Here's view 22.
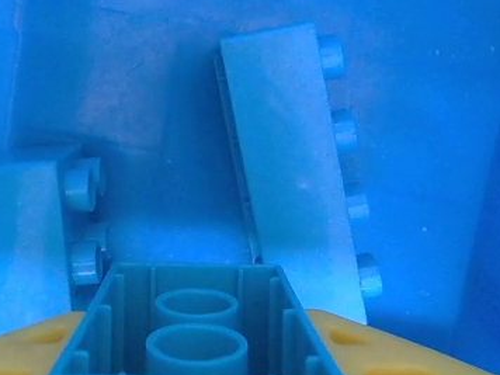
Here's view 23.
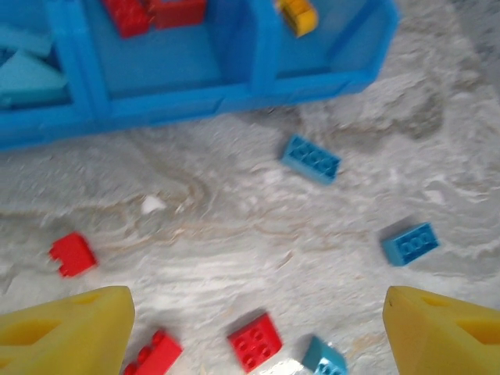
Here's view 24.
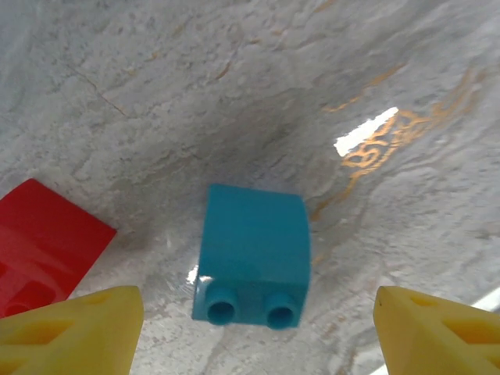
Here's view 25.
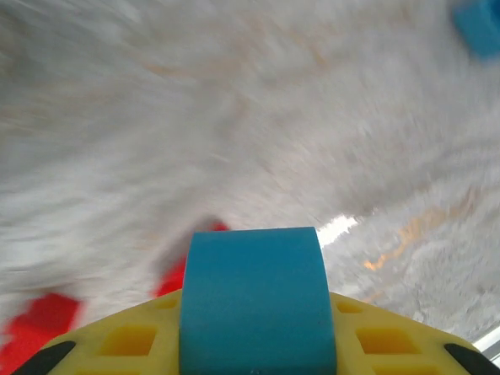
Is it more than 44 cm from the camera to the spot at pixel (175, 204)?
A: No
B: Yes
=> A
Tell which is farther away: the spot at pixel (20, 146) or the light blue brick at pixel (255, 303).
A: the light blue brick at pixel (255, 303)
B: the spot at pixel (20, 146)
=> B
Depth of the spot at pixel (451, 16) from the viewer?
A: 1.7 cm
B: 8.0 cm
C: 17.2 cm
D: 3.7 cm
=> C
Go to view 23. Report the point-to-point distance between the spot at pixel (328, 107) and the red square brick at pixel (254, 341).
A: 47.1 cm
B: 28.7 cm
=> B
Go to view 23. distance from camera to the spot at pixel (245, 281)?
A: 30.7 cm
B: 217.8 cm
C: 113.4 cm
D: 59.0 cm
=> A
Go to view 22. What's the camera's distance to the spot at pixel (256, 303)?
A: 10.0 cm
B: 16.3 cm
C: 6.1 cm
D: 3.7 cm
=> A
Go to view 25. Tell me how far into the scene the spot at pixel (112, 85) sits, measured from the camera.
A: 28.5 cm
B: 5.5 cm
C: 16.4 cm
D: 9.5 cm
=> C
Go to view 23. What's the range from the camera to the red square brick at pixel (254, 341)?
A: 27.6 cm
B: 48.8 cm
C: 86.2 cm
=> A
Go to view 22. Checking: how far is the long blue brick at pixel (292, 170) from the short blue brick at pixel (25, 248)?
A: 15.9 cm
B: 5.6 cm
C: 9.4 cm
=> B
